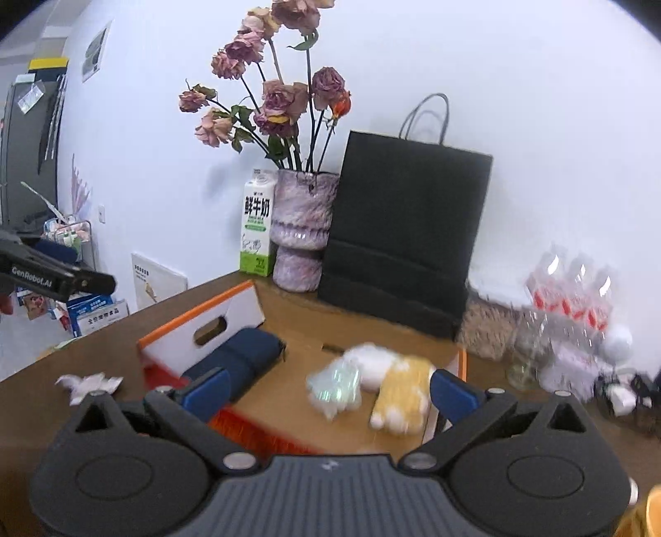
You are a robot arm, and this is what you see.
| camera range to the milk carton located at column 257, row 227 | 64cm |
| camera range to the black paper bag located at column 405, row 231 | 49cm |
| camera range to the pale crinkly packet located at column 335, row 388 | 31cm |
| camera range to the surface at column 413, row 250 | 49cm |
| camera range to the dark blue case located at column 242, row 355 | 36cm |
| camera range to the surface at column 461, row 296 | 47cm |
